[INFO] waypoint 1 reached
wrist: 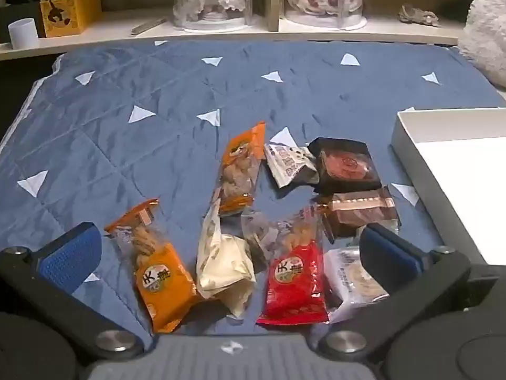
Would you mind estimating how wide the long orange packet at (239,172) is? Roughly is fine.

Best guess: 0.04 m.

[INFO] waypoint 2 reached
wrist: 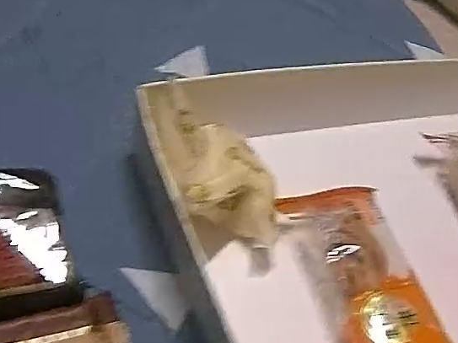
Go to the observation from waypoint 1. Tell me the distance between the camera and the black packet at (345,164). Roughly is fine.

Looks like 0.44 m.

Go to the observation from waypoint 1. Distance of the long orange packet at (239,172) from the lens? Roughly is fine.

Its depth is about 0.42 m.

